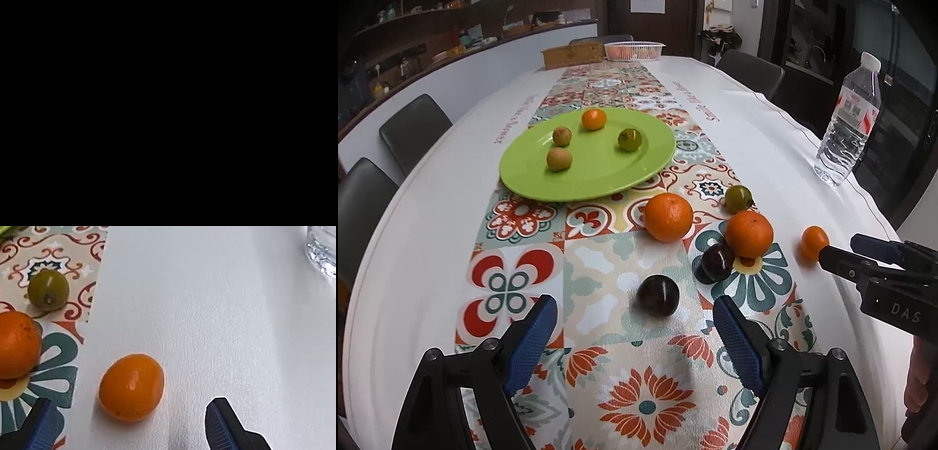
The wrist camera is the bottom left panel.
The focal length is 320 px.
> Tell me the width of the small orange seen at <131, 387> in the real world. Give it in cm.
2.9 cm
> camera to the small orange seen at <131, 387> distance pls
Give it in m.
0.143 m
